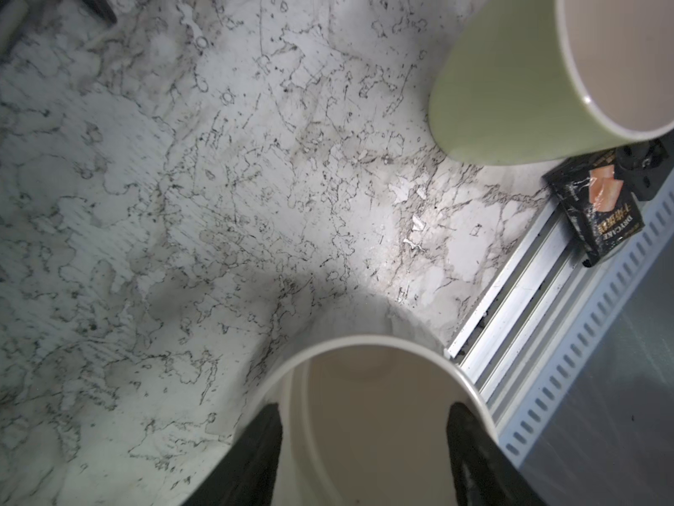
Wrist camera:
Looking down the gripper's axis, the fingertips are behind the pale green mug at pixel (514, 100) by 0.060 meters.
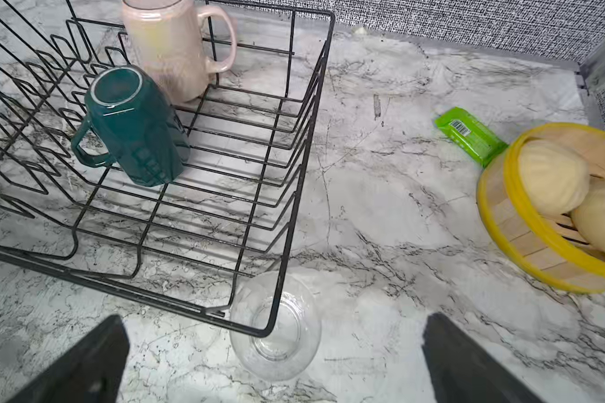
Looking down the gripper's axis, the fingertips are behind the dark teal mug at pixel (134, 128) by 0.209 meters.
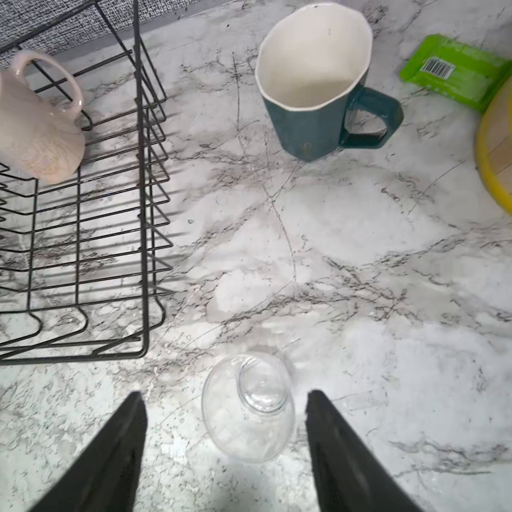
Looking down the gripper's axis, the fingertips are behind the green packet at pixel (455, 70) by 0.252 meters.
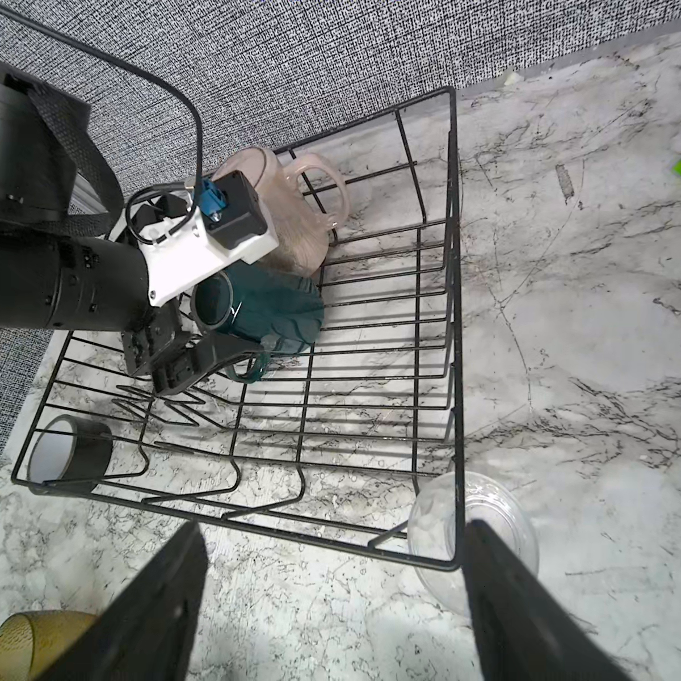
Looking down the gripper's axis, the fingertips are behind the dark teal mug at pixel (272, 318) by 0.239 meters.
